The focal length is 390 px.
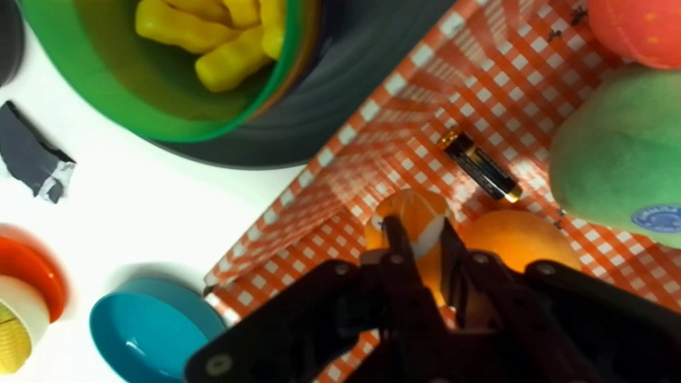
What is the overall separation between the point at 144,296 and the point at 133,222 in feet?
0.183

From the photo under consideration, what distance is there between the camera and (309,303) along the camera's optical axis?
104 mm

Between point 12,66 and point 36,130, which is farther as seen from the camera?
point 36,130

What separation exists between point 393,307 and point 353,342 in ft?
0.112

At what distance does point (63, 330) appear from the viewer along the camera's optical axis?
0.367 m

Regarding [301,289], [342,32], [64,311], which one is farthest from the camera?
[64,311]

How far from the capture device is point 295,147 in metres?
0.211

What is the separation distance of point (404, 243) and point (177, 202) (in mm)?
195

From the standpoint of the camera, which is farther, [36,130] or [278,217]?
[36,130]

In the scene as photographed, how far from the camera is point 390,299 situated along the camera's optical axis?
99 mm

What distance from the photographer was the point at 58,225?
0.314 m

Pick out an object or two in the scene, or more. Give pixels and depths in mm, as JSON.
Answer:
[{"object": "orange plushy", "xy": [521, 240], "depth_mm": 176}, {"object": "cylindrical battery", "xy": [481, 167], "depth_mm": 197}, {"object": "gingham-lined box", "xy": [325, 156], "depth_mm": 118}, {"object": "green cup", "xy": [80, 72], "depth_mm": 118}]

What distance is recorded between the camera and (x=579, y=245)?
213 millimetres

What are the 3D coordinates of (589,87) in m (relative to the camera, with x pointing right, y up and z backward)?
(0.114, 0.048, -0.180)

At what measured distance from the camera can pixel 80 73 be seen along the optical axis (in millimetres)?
118

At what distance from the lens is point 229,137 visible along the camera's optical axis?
0.226 m

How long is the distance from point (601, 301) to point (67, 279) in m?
0.388

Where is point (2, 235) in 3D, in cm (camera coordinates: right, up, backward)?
(-29.3, -3.7, -33.7)
